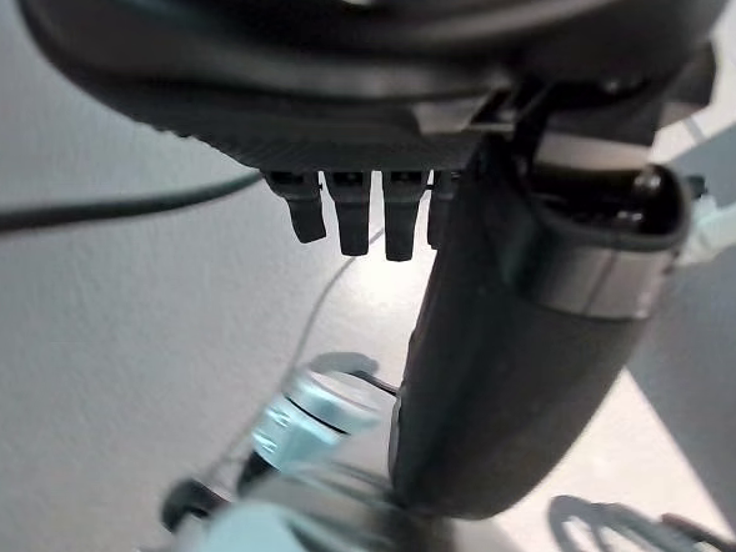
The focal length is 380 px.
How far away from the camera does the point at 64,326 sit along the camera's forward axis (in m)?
0.57

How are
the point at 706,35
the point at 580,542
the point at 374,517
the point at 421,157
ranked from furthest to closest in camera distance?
the point at 580,542, the point at 374,517, the point at 421,157, the point at 706,35

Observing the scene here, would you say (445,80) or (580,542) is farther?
(580,542)

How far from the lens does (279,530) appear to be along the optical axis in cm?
15.8

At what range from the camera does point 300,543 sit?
0.493 ft

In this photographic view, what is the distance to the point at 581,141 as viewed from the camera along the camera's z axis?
5.0 centimetres

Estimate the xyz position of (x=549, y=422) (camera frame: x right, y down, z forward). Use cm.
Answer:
(3.7, 3.0, 7.3)

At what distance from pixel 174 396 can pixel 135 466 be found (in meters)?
0.11

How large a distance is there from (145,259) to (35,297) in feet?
0.54

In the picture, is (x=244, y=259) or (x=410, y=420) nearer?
(x=410, y=420)

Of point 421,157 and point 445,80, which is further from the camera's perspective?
point 421,157

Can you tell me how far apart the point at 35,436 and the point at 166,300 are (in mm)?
257

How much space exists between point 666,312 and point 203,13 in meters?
0.72

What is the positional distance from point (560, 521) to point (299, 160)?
66.5 cm

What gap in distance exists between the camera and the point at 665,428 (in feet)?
1.77

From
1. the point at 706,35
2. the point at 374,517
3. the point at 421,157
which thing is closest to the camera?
the point at 706,35

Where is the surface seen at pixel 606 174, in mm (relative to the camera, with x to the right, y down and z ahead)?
(34, -15, 53)

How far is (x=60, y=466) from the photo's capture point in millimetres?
540

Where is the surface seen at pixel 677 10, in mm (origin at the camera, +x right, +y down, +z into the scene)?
(34, -29, 41)

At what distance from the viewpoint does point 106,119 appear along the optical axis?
25.09 inches

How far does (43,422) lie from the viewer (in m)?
0.55

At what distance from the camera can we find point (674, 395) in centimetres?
54.6

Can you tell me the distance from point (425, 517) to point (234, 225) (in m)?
0.55
